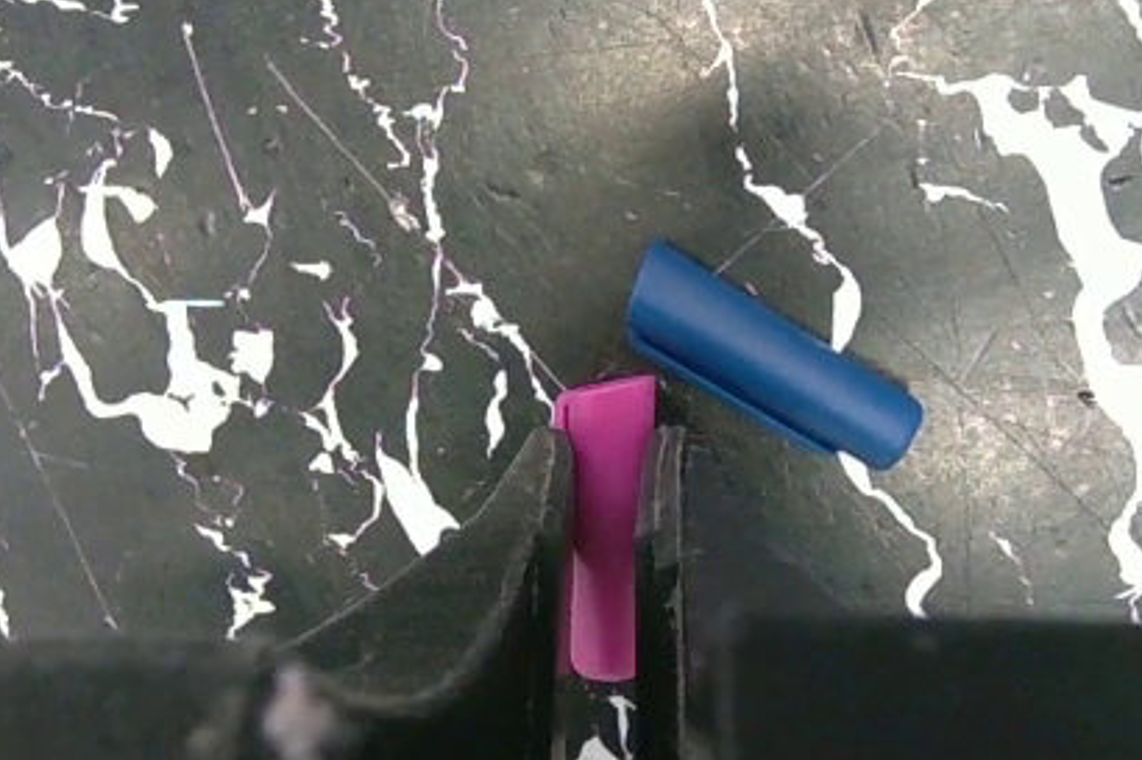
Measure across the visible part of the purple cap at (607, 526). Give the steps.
Real size ≈ 4.1 cm
Opposite edges: (607, 382), (607, 683)
Apparent size = 683 − 382 = 301 px
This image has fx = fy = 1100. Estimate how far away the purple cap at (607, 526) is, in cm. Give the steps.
Depth = focal length × real size / apparent size = 1100 × 4.1 / 301 = 15.0 cm
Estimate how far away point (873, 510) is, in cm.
15.3
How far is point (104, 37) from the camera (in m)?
0.15
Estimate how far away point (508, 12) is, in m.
0.14
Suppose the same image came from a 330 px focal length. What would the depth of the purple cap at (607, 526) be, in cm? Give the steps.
Depth = focal length × real size / apparent size = 330 × 4.1 / 301 = 4.5 cm
